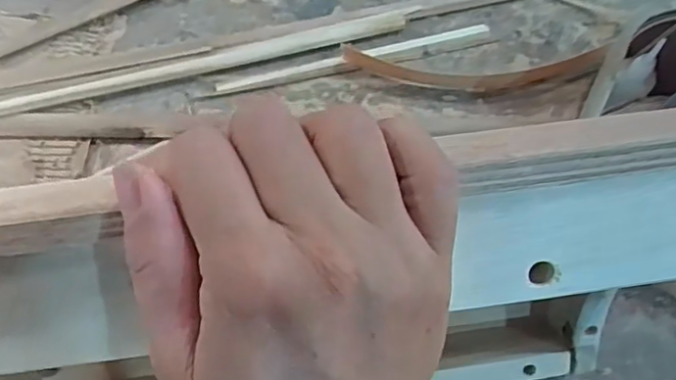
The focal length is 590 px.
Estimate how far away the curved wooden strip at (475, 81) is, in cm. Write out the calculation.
Endpoints: (344, 59), (604, 57)
Physical span ≈ 25.0 cm
Span in pixels = sqrt((604 - 344)^2 + (59 - 57)^2) = 260 px
Depth = focal length * physical span / span in pixels = 590 * 25.0 / 260 = 56.7 cm
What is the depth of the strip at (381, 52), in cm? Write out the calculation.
Endpoints: (216, 92), (488, 32)
Physical span ≈ 27.7 cm
Span in pixels = sqrt((488 - 216)^2 + (92 - 32)^2) = 279 px
Depth = focal length * physical span / span in pixels = 590 * 27.7 / 279 = 58.6 cm
